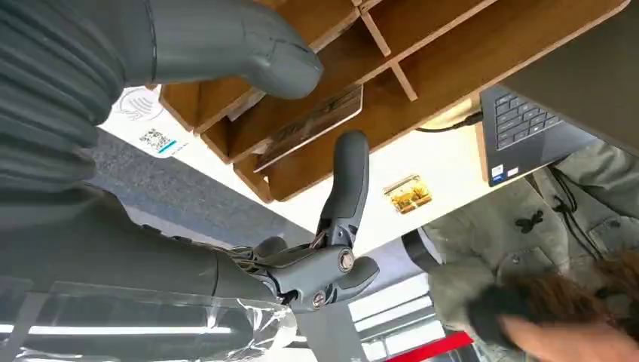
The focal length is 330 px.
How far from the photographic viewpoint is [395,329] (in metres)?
3.886

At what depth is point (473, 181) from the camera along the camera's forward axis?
52.1cm

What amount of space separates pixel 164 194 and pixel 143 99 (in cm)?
142.8

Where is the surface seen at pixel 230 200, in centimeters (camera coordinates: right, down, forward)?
(-46.4, 9.1, 168.5)

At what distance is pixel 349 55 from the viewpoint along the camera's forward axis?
165mm

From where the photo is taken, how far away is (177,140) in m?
0.283

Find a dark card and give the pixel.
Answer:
[313, 124]

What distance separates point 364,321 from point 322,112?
4.220m

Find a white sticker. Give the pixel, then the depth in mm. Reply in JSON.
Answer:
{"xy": [151, 124], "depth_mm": 264}

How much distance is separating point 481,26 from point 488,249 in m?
0.649

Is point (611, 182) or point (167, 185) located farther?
point (167, 185)

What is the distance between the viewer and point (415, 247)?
0.907m

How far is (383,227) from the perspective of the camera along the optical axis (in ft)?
1.886

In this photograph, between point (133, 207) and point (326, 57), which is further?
point (133, 207)

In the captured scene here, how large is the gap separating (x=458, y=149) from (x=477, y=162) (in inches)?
2.37

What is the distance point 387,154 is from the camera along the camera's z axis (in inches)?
16.25

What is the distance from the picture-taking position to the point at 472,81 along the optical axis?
156 mm

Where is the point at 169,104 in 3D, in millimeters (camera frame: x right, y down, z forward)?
(-76, -40, 163)

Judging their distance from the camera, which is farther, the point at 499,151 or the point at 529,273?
the point at 529,273
